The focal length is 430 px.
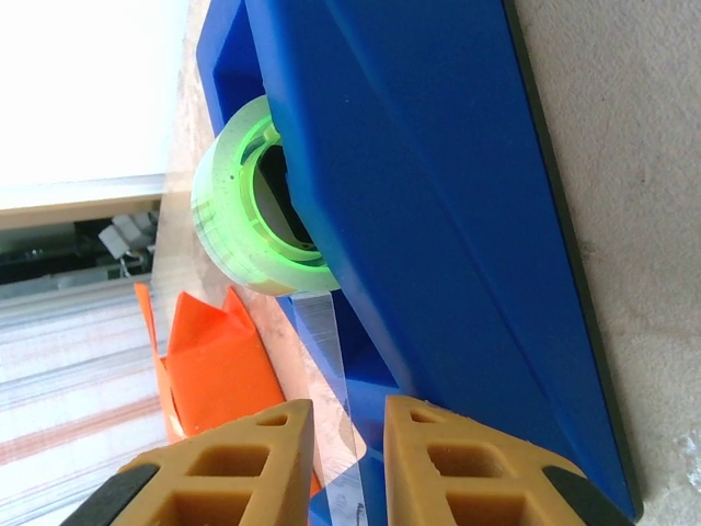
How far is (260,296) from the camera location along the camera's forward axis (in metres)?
0.325

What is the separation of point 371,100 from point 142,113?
0.554 meters

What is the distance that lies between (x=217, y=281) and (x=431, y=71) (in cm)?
36.9

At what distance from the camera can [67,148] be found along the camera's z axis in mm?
556

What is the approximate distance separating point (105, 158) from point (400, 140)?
2.092ft

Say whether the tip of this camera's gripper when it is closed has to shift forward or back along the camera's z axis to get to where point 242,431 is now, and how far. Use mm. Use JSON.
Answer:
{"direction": "back", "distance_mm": 18}

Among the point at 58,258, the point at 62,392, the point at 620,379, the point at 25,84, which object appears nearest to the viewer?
the point at 620,379

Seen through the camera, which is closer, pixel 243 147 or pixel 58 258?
pixel 243 147

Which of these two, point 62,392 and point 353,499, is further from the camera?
point 62,392

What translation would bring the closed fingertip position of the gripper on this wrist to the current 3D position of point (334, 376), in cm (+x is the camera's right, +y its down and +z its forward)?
(-0.4, -0.2, 2.4)

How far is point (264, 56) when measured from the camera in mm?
83

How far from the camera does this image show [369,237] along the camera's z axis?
0.081 metres

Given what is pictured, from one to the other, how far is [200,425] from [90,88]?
405 millimetres

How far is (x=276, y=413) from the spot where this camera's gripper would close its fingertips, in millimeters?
18

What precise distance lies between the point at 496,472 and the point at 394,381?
32 mm

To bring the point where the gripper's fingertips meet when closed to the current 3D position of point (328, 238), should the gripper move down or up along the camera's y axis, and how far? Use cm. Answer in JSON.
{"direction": "up", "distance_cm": 3.8}

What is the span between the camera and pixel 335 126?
8.0 cm

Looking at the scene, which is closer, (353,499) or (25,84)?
(353,499)

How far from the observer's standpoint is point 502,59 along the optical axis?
0.100 m

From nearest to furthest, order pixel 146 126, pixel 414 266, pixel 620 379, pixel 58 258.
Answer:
pixel 414 266
pixel 620 379
pixel 146 126
pixel 58 258

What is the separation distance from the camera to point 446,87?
9.1 cm

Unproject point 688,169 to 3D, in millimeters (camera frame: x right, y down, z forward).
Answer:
(68, -18, 85)

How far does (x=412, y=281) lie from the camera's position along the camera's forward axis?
83 millimetres

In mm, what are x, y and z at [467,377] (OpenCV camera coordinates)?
(24, 24, 87)

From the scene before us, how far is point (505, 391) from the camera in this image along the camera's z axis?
0.090 metres

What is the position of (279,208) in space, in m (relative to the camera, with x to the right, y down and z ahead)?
(-0.014, -0.011, 0.089)

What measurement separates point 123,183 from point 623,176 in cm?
73.0
